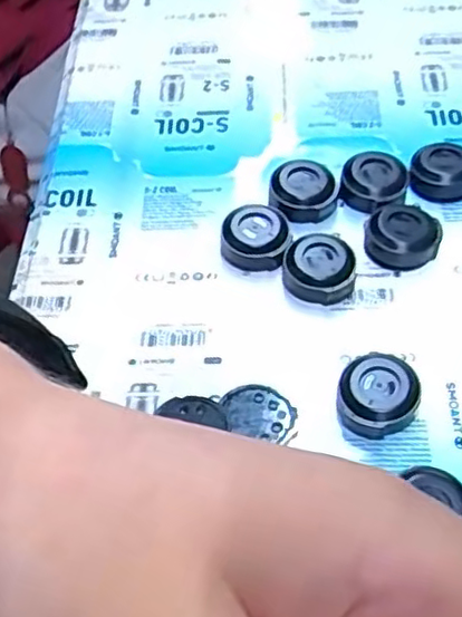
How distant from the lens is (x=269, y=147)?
14.10 inches

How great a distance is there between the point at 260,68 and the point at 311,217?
11.6 cm

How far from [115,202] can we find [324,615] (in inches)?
10.56

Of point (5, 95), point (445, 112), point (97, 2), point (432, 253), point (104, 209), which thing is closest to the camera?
point (432, 253)

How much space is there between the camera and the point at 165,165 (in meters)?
0.354

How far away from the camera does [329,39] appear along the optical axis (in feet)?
1.348

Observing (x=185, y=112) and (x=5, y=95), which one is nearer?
(x=185, y=112)

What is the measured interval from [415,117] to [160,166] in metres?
0.132

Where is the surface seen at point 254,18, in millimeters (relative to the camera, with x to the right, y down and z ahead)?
(14, -167, 429)

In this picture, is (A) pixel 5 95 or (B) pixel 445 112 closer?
(B) pixel 445 112

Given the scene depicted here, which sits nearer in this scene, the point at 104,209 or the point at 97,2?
the point at 104,209

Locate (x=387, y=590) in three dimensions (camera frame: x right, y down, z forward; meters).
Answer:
(0.021, 0.038, 0.092)

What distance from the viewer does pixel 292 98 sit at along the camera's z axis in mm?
378

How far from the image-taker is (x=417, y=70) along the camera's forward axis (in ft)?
1.278

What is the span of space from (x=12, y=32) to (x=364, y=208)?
45.2 centimetres

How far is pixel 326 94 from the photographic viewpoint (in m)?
0.380

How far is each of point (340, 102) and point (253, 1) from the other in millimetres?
106

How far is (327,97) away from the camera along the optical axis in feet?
1.245

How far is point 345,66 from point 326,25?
0.042 metres

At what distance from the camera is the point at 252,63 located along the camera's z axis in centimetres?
39.9

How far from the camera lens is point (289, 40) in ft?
1.363

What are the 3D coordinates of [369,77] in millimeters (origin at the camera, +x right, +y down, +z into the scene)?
(74, -121, 389)

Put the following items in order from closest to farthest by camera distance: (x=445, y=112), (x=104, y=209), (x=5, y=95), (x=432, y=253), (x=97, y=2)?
(x=432, y=253) < (x=104, y=209) < (x=445, y=112) < (x=97, y=2) < (x=5, y=95)
